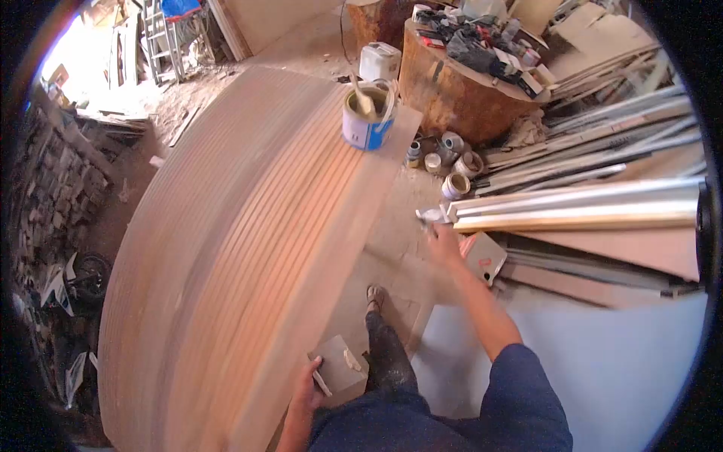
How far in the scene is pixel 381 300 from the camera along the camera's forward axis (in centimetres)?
121.9

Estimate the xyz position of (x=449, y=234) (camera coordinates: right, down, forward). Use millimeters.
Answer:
(212, 2, 521)

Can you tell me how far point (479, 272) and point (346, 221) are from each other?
883 mm

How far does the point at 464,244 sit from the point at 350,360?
1.035 m

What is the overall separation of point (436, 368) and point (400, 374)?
1.493ft

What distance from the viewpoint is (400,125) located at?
0.728 meters

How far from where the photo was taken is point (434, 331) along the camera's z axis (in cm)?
111.3

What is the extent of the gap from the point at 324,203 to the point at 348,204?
68 mm

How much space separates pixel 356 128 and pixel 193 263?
0.633m

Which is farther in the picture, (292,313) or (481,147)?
(481,147)

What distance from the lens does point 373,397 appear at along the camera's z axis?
1.529 feet

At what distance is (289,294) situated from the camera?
576mm

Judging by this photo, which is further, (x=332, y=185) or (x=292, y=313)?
(x=332, y=185)

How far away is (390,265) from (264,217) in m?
0.934

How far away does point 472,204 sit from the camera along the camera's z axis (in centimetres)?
136.4

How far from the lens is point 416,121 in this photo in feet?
2.474

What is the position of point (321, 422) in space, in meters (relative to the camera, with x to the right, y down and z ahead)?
(-0.081, 0.400, 0.364)

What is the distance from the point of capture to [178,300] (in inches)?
20.47

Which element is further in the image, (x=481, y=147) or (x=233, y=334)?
(x=481, y=147)

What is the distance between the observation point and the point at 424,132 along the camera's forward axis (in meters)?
1.397

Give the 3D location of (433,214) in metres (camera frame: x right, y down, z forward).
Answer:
(0.471, -0.123, 1.434)
